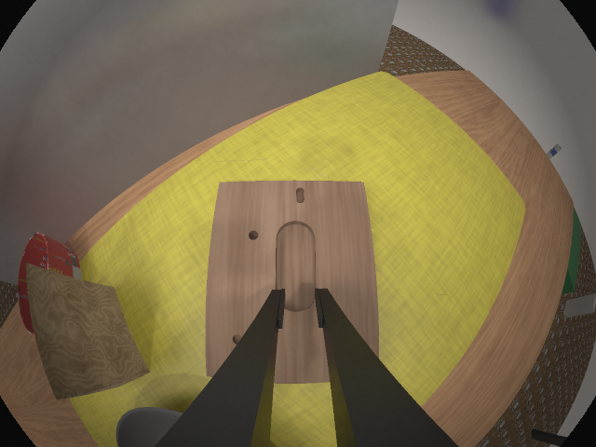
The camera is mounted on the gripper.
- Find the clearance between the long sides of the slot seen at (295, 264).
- 0.030m
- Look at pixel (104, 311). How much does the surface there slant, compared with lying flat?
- 90 deg
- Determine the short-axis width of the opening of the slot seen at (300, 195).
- 0.007m
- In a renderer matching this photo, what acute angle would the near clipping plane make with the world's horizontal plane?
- 21 deg
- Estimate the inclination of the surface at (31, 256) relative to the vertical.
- 1 deg
